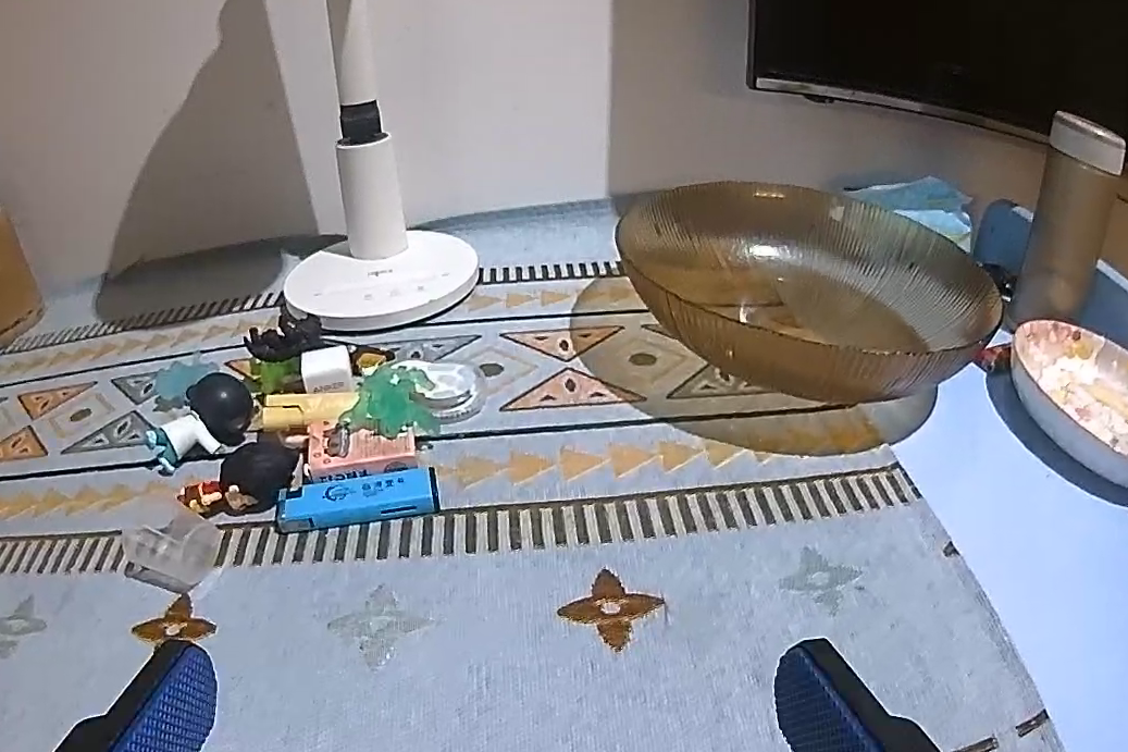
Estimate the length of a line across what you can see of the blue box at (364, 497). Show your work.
Real span ≈ 8.0 cm
Endpoints: (278, 510), (437, 488)
Span in pixels = √((437 - 278)² + (510 - 488)²) = 161 px
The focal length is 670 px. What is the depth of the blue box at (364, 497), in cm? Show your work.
Distance from the camera = focal length · real span / span in pixels = 670 · 8.0 / 161 = 33.3 cm
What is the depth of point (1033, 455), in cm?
32.6
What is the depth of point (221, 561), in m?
0.313
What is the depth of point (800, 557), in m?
0.291
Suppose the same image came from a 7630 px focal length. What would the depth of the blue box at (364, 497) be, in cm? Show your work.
Distance from the camera = focal length · real span / span in pixels = 7630 · 8.0 / 161 = 379.1 cm
